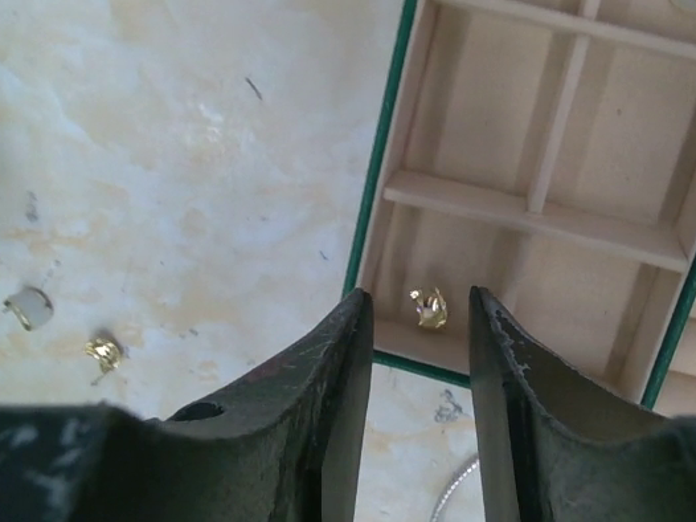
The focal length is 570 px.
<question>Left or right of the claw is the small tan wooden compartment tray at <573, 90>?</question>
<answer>Right, no doubt.</answer>
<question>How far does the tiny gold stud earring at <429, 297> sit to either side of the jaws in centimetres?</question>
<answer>0.2cm right or so.</answer>
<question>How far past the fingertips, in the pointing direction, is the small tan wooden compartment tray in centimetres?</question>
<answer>Looks like 3.9cm.</answer>
